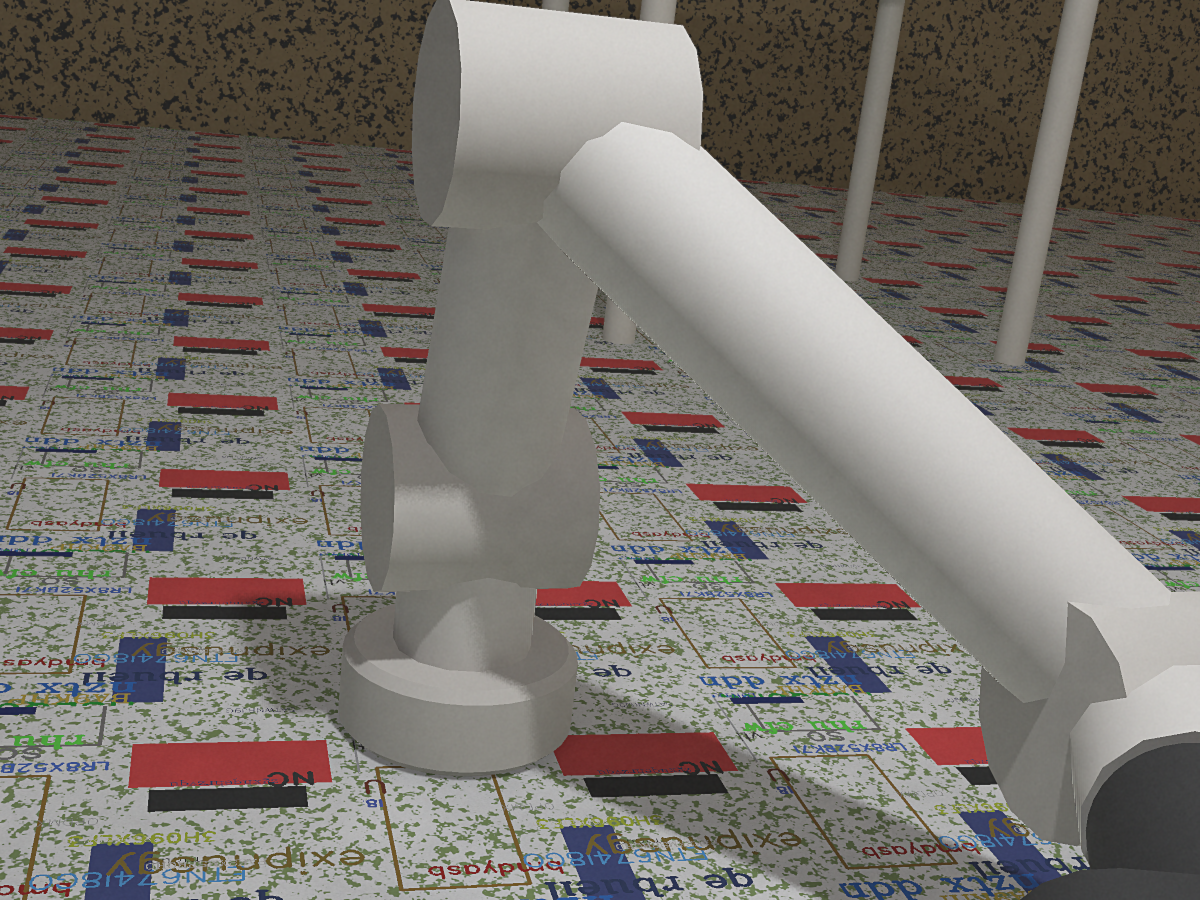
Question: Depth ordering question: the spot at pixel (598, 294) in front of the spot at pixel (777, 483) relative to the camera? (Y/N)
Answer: N.

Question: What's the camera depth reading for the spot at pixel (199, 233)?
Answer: 59.5 in.

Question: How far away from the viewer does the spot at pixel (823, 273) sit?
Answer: 16.9 in.

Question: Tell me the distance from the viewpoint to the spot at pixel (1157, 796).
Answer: 12.8 in.

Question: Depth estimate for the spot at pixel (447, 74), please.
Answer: 17.0 in.

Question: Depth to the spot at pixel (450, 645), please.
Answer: 21.0 in.

